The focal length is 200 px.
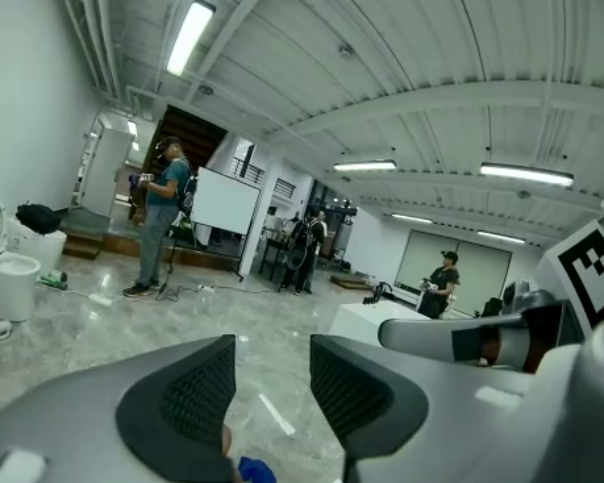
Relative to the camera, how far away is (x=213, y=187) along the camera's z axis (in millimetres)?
2871

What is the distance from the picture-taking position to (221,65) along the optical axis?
1.81 m

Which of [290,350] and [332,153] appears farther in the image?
[332,153]

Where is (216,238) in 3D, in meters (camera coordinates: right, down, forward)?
(-2.138, -0.071, 4.673)

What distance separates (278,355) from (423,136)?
3.16m

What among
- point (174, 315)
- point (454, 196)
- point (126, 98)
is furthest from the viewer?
point (454, 196)

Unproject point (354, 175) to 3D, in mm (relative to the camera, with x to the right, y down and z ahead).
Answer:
(1175, -1444, 4255)

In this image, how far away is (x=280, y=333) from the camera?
6.779 ft

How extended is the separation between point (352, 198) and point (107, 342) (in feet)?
17.67

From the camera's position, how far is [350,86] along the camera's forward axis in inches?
74.91

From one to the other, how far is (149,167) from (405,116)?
502.9 centimetres

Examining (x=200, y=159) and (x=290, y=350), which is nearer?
(x=290, y=350)

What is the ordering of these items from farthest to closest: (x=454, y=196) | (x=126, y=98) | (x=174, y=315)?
(x=454, y=196)
(x=126, y=98)
(x=174, y=315)

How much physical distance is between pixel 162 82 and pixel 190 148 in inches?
61.53

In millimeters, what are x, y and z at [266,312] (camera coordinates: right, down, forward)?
(-452, 936, 2476)

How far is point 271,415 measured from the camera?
97.3 cm

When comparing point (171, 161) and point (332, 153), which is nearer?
point (171, 161)

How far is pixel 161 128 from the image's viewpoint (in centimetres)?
296.5

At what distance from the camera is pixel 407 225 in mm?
5199

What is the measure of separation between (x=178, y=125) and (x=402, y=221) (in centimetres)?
579.8

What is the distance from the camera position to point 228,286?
9.509ft

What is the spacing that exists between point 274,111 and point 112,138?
3586mm

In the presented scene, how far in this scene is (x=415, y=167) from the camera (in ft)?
10.76
